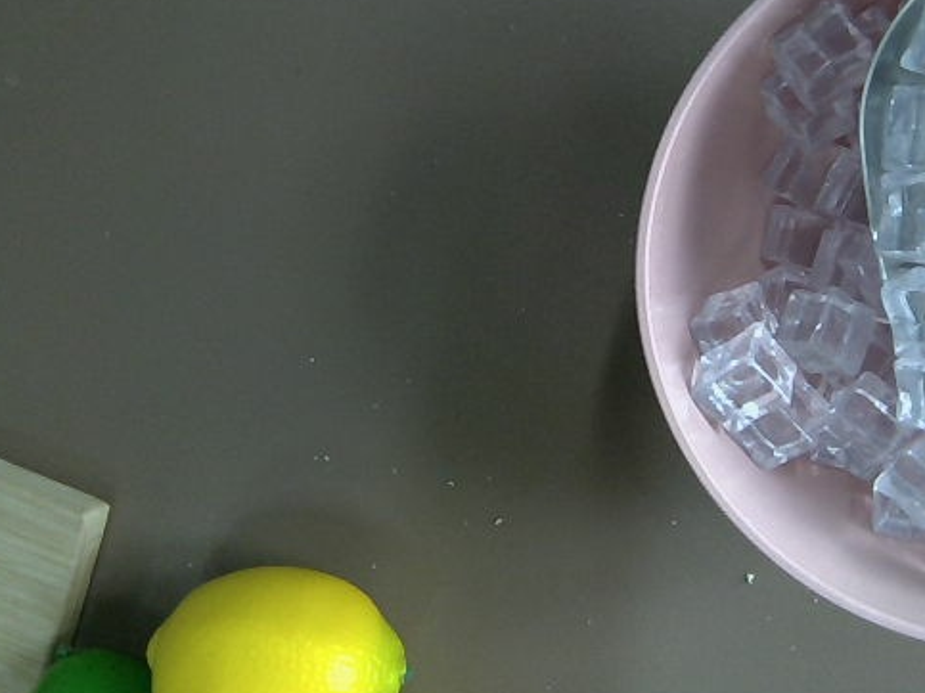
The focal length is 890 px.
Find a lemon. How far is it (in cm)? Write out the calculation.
Position in the image: (276, 644)
Edge pixels: (150, 644), (401, 644)
Size in the image = 401 - 150 = 251 px
Actual size: about 8.9 cm
Distance = focal length * actual size / size in the image = 890 * 8.9 / 251 = 31.6 cm
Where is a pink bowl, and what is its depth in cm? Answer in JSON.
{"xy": [801, 512], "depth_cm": 28.0}
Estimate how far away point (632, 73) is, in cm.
34.2
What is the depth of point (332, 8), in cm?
35.4
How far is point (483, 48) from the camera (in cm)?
34.8
